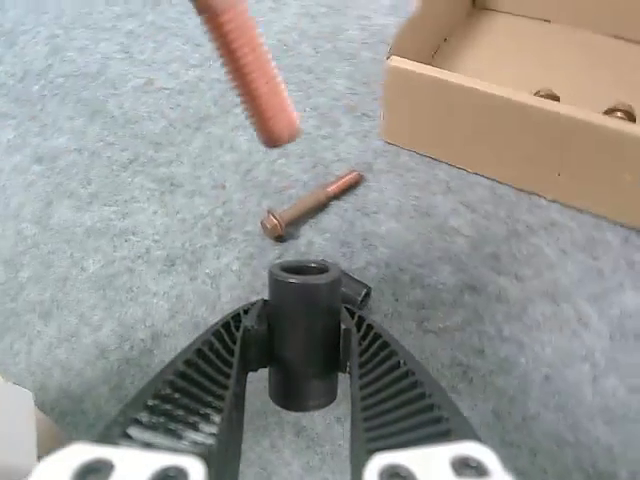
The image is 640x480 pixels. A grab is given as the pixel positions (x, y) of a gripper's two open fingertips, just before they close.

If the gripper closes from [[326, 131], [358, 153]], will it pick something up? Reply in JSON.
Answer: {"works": false, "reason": "misses"}

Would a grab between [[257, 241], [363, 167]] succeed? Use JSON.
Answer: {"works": true}

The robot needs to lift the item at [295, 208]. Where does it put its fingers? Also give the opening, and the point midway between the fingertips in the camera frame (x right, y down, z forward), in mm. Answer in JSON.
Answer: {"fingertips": [[298, 190], [331, 220]], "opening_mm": 33, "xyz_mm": [-10, -23, 297]}

